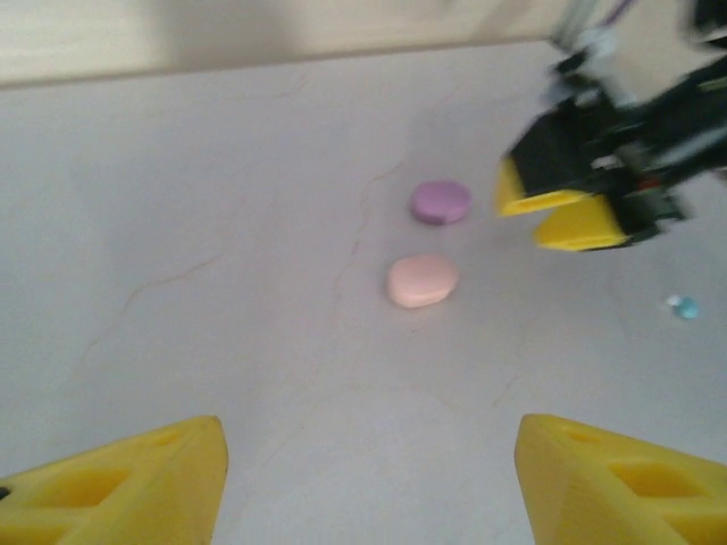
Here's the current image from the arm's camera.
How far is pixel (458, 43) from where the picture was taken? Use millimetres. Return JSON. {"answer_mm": 706}
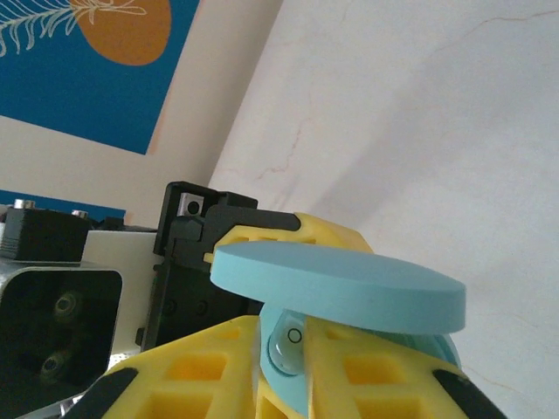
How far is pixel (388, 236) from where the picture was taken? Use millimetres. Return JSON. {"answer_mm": 415}
